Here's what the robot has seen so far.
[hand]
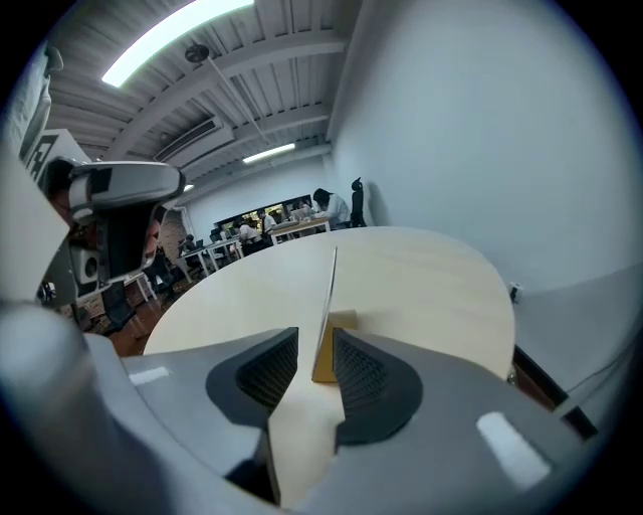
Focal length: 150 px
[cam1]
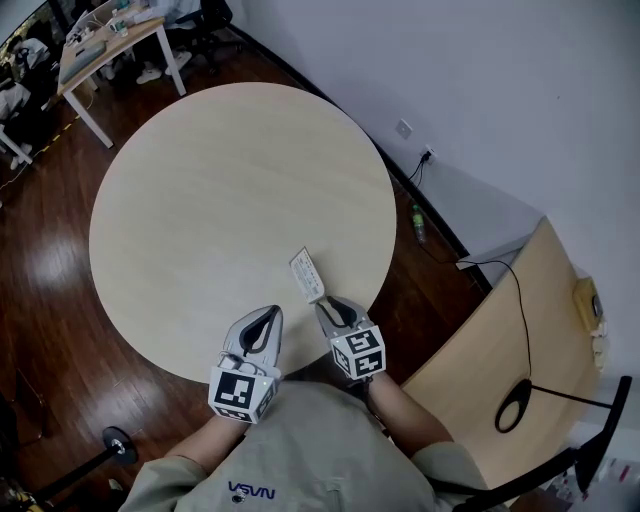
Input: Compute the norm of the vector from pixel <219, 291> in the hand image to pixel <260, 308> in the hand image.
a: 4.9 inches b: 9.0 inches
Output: b
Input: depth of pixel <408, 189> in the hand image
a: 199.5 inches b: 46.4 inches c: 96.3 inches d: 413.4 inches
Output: b
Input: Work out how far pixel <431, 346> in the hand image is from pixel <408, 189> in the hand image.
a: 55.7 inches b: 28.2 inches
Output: a
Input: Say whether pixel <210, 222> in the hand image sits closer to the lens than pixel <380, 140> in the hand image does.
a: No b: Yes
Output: a
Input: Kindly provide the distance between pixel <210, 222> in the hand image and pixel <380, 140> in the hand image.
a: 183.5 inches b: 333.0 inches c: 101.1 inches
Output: a
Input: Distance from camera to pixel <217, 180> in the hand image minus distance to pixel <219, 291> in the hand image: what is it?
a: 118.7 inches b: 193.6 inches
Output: a
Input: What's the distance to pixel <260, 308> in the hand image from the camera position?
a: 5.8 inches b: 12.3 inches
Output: b
